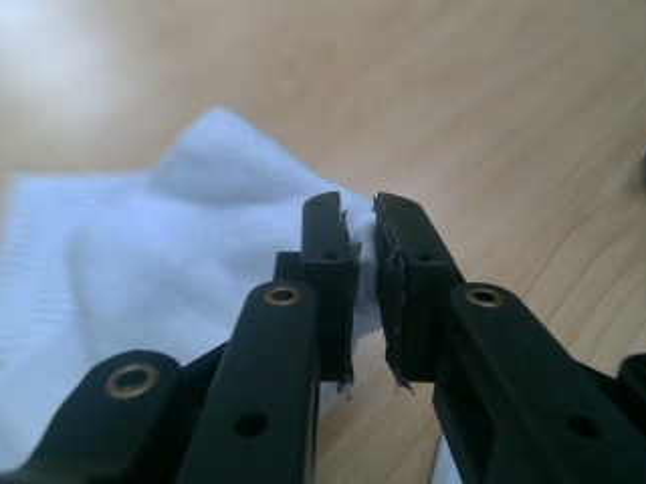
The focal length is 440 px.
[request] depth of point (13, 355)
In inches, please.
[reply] Approx. 4.9 inches.
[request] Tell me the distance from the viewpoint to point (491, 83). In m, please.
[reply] Approx. 0.234 meters.
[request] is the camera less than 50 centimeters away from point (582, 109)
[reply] Yes.
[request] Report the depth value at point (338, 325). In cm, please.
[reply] Approx. 8.3 centimeters.
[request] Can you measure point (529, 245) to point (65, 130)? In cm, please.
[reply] Approx. 20.2 centimeters.
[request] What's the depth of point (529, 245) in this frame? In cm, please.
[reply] Approx. 18.5 centimeters.
